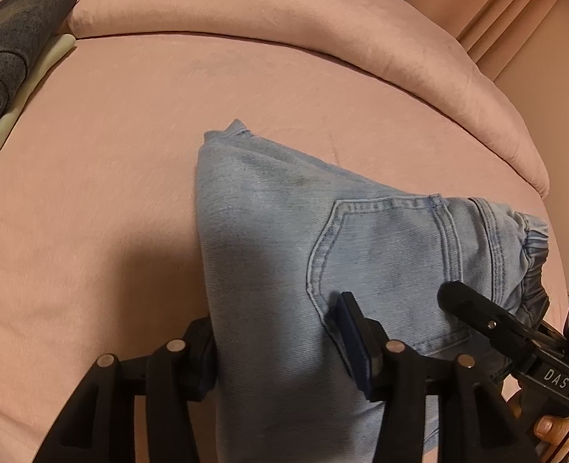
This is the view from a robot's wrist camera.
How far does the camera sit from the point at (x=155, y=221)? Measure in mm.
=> 126 millimetres.
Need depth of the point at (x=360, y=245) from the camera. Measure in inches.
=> 4.9 inches.
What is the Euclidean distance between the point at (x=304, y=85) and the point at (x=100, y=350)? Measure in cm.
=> 26.9 centimetres.
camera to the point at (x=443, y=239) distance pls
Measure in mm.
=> 128 millimetres.
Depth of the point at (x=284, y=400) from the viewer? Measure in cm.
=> 8.9 centimetres.
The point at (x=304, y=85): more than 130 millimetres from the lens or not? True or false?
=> True.
